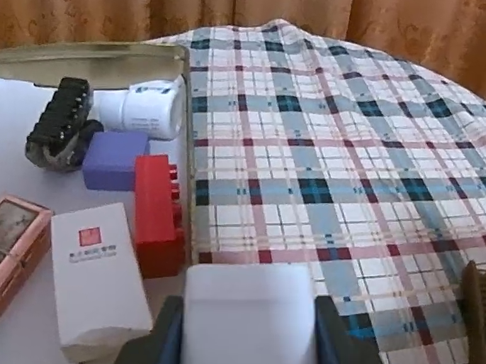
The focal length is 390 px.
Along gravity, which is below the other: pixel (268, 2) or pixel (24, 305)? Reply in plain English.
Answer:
Pixel (268, 2) is lower.
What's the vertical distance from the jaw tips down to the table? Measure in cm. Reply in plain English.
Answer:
I'd estimate 6.3 cm.
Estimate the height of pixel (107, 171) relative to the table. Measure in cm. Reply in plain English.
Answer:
Its height is 3.1 cm.
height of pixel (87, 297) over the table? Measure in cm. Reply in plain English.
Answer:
Its height is 4.4 cm.
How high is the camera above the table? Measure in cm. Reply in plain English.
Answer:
It's 18.4 cm up.
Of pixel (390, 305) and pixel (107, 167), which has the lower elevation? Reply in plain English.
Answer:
It's pixel (390, 305).
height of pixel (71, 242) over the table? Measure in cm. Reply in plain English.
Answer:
It's 4.3 cm up.
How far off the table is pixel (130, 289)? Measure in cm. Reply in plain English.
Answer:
Its height is 4.2 cm.
